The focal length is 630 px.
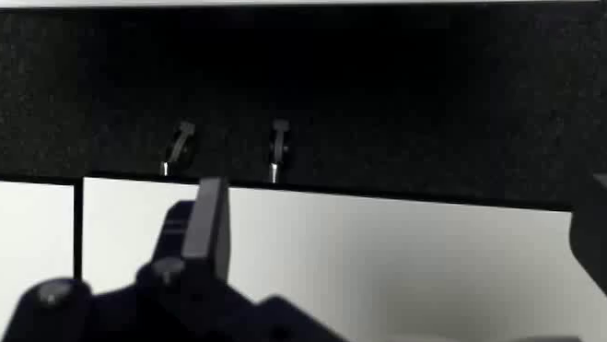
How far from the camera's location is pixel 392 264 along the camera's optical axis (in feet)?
1.739

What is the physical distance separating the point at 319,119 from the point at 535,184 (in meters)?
0.430

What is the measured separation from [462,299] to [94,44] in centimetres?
96.1

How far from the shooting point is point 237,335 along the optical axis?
9.1cm

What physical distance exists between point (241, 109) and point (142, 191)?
0.718m

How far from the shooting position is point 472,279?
52.8 cm

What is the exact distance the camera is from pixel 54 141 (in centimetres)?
127.7

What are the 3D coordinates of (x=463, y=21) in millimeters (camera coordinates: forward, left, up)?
(1180, -300, 281)

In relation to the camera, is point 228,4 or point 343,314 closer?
point 228,4

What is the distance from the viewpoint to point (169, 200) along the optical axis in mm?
530

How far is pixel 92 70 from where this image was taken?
1.244m

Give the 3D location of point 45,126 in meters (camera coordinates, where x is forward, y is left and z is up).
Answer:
(1.273, 0.532, 0.091)

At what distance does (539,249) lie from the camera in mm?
519

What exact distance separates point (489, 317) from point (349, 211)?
14.3cm

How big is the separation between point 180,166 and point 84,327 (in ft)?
3.819

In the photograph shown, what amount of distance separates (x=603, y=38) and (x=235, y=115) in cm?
70.4

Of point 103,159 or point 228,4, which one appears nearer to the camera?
point 228,4

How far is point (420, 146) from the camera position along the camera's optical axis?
122.7 centimetres

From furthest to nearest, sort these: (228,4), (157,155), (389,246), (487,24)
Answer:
(157,155) → (487,24) → (389,246) → (228,4)

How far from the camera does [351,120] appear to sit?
1.225 m

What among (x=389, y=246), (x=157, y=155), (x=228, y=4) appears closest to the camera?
(x=228, y=4)

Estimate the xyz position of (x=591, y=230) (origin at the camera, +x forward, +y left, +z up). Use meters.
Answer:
(0.157, -0.069, -0.014)

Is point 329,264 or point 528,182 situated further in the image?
point 528,182
